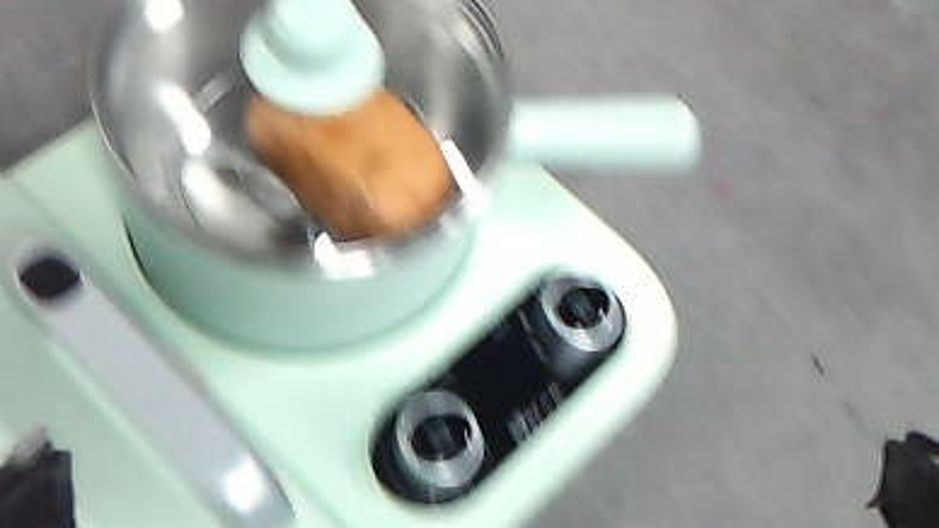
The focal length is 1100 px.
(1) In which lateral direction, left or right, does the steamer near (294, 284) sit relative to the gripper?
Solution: Left
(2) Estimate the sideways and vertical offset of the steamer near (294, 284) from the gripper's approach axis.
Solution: Left: 6.6 cm and down: 8.8 cm
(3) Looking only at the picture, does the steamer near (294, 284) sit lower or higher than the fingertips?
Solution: Higher
